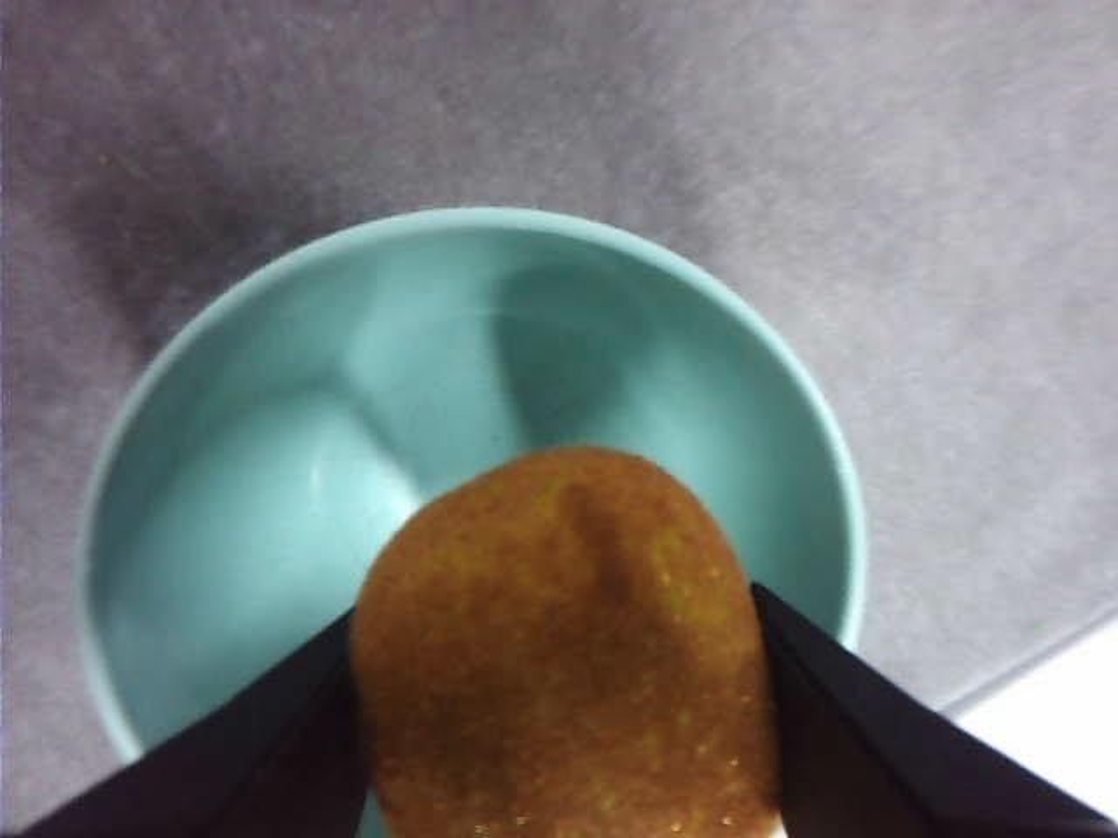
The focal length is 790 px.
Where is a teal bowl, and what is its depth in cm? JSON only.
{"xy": [413, 350], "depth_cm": 16.6}
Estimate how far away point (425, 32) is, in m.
0.158
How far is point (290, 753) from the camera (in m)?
0.083
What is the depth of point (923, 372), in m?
0.187
